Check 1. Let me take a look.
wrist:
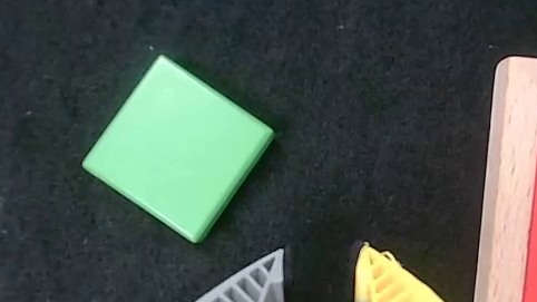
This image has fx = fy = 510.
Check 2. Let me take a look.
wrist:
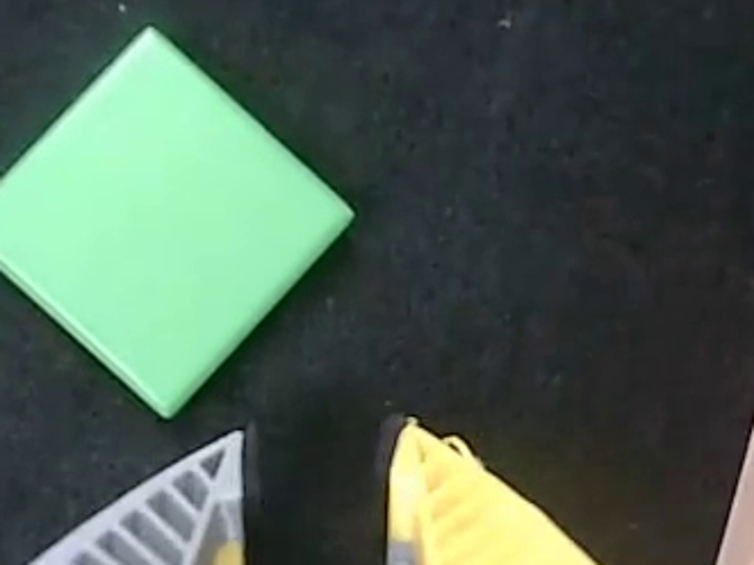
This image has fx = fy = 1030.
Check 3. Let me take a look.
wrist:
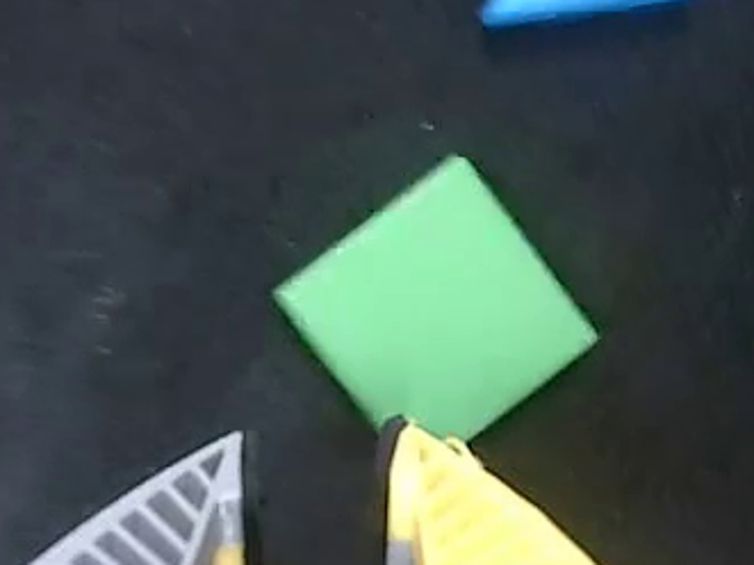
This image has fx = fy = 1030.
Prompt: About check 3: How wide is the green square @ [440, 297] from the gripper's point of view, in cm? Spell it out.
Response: Three centimetres.

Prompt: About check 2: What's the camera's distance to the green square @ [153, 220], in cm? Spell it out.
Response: Thirteen centimetres.

